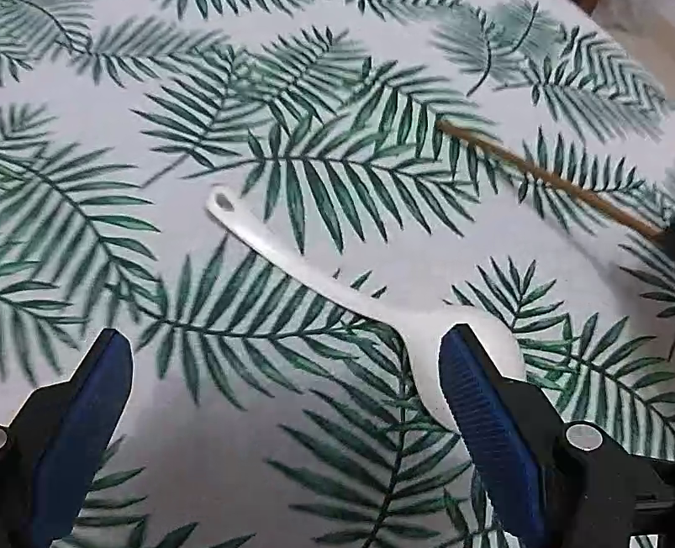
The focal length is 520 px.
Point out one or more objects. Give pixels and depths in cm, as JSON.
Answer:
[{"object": "white spoon", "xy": [313, 281], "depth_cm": 23.4}]

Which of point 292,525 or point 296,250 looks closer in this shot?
point 292,525

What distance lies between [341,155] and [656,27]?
1806mm

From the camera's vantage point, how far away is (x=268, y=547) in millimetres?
176

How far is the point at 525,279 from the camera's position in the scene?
0.828 feet

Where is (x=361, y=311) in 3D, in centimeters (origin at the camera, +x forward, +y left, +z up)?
(22.8, -1.1, -1.7)

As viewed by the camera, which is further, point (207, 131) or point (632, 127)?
point (632, 127)

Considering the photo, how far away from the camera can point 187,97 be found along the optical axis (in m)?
0.284

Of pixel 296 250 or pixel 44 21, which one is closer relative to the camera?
pixel 296 250

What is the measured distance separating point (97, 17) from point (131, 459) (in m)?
0.311

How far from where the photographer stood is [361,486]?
0.632 ft

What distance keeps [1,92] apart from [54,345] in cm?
18.7

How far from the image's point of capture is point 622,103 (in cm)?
34.7

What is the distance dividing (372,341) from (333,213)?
70 mm

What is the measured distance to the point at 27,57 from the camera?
287 mm

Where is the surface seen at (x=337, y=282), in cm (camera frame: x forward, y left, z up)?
(23.4, 0.0, -0.4)

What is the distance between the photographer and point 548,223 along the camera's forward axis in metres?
0.274

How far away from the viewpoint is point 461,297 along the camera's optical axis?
242 millimetres
